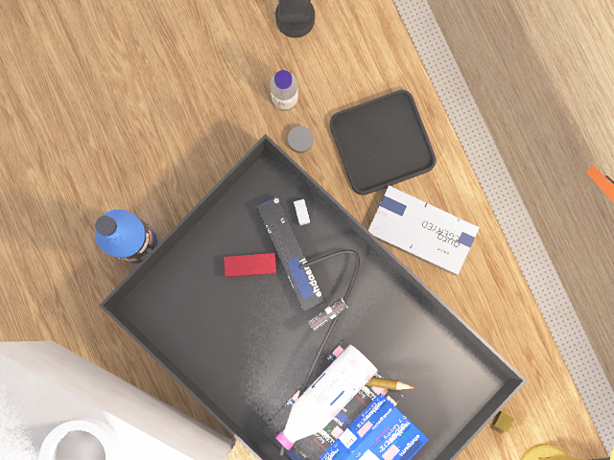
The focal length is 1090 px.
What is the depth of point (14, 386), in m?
1.50
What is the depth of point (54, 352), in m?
1.80
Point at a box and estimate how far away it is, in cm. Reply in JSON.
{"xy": [423, 231], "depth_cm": 191.1}
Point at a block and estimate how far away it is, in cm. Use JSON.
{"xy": [301, 212], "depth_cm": 192.1}
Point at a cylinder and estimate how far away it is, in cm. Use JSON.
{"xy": [300, 139], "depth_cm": 194.0}
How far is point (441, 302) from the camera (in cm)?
181.5
